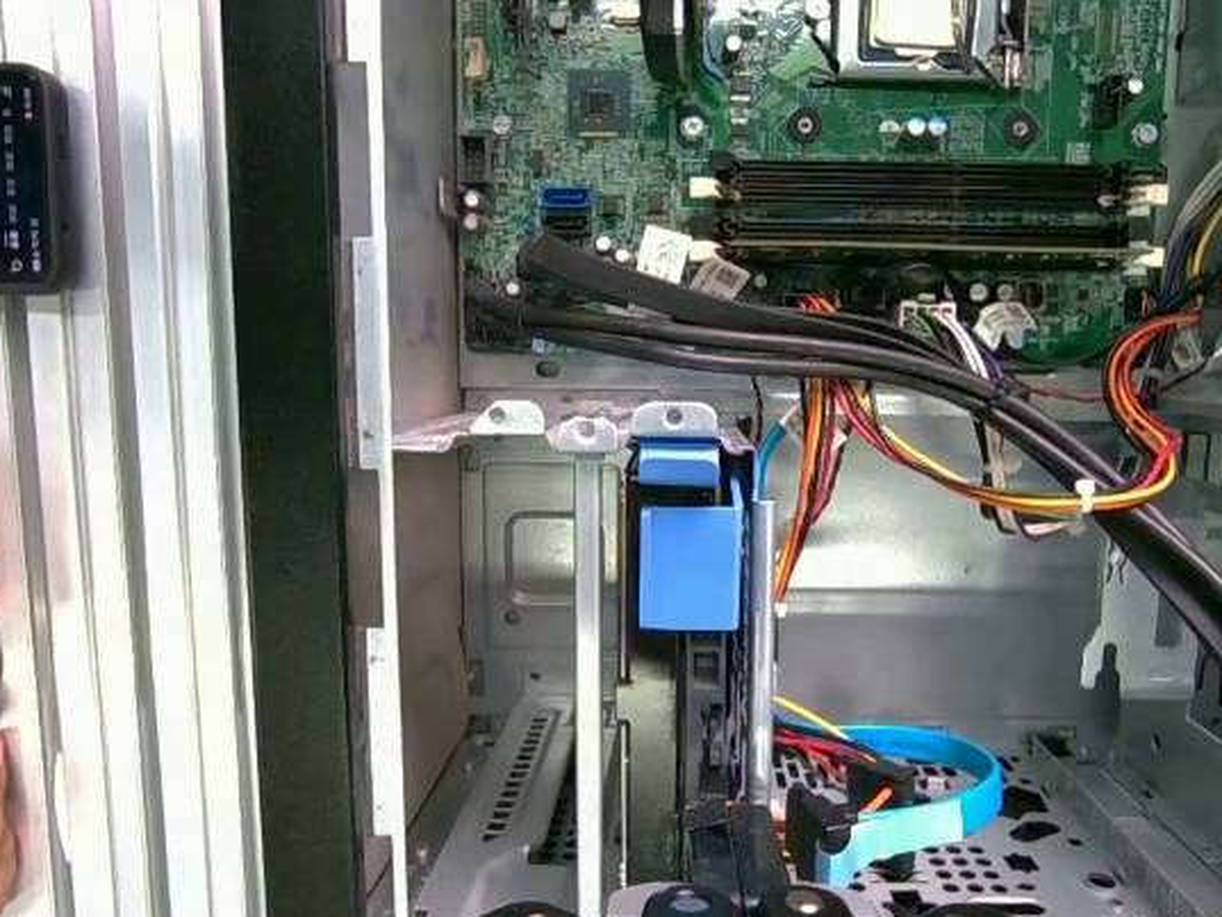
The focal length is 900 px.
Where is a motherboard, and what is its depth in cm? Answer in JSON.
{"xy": [874, 117], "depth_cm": 31.0}
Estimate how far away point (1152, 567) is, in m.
0.243
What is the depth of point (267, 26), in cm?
15.9
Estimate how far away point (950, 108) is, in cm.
31.0
